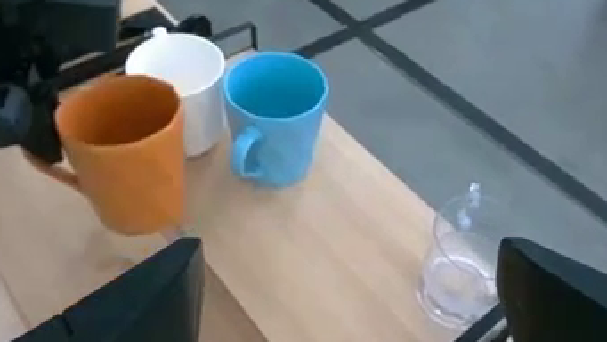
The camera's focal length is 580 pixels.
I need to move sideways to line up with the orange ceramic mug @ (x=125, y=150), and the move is 0.133 meters to the left.
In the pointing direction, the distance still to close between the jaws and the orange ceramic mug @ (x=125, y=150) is 0.264 meters.
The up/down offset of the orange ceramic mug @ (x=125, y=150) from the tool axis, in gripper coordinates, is 0.071 meters down.
